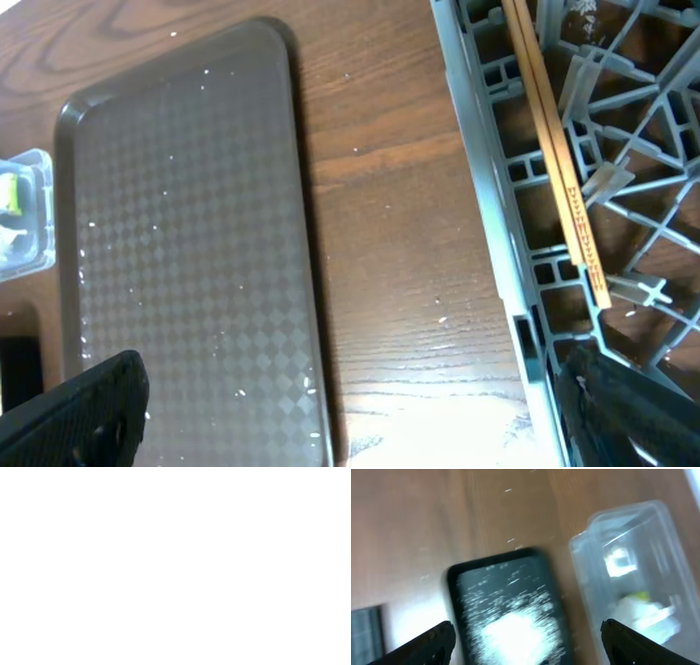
the rice seen at (521, 631) left/right of gripper = left
lateral gap to the tub seen at (634, 540) (centimetres) = right: 22.3
the tub seen at (634, 540) depth (centimetres) = 36.3
axial distance tip to the rice seen at (521, 631) (centimetres) = 17.8
